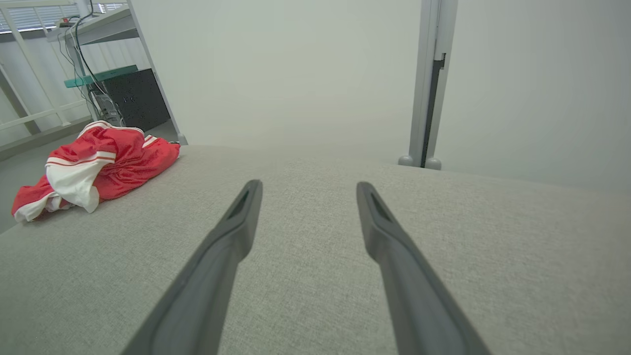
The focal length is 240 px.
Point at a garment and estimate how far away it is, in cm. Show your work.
Location: (93, 167)
Endpoints: (74, 141), (107, 200)
Apparent size = sqrt((107 - 74)^2 + (200 - 141)^2) = 68 px
Real size: about 10.9 cm
Distance = focal length * real size / apparent size = 240 * 10.9 / 68 = 38.5 cm
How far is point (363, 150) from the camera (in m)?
0.731
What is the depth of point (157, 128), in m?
2.028
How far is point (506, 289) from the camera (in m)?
0.193
